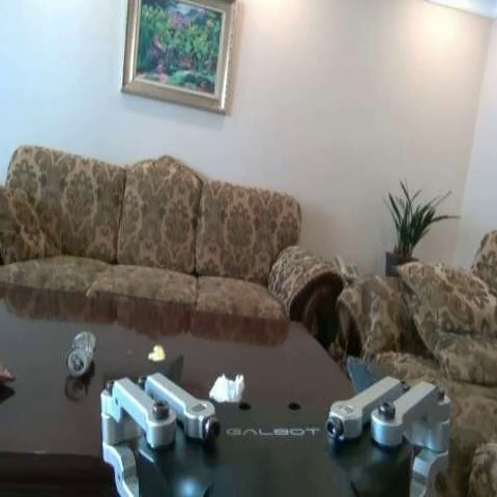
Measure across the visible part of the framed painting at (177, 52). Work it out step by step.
True size ≈ 78.9 cm
Edge pixels: (126, 49), (231, 57)
Size in pixels = √((231 − 126)² + (57 − 49)²) = 105 px
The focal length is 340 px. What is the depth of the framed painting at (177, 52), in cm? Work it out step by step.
Depth = focal length × true size / size in pixels = 340 × 78.9 / 105 = 255.5 cm
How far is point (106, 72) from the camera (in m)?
2.530
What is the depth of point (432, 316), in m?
1.491
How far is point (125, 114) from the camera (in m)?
2.574
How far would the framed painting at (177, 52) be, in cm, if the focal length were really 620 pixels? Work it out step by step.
Depth = focal length × true size / size in pixels = 620 × 78.9 / 105 = 465.9 cm
